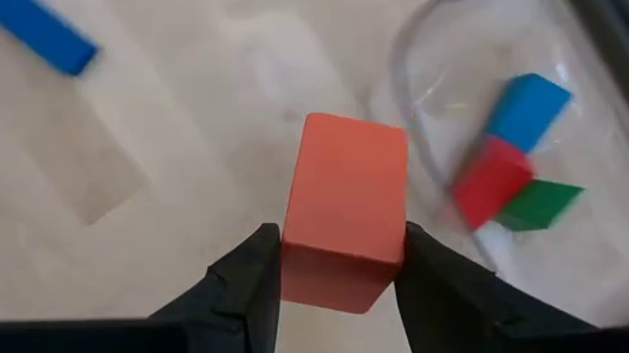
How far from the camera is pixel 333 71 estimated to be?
26.0 centimetres

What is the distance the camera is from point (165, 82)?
0.249 m

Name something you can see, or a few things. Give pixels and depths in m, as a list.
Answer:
- red block (344,211): 0.095 m

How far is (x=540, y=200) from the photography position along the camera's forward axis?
0.240 metres

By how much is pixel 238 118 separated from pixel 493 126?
166 millimetres

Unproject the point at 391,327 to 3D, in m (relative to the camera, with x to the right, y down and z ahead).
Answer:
(0.053, 0.105, 0.282)

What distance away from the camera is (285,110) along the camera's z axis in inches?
10.21

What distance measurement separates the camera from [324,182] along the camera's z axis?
98 mm

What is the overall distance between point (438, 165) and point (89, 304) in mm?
247

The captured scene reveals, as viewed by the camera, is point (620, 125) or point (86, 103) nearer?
point (86, 103)

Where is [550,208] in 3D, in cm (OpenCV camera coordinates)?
(13.4, 1.8, 23.1)

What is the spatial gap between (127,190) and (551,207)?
0.256 metres

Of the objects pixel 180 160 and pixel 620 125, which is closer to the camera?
pixel 180 160

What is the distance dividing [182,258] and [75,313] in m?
0.078

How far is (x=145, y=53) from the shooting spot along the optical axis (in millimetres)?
246

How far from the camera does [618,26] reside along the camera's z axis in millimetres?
265

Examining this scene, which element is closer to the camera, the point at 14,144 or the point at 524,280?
the point at 14,144

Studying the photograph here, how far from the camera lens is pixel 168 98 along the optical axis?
0.250 metres
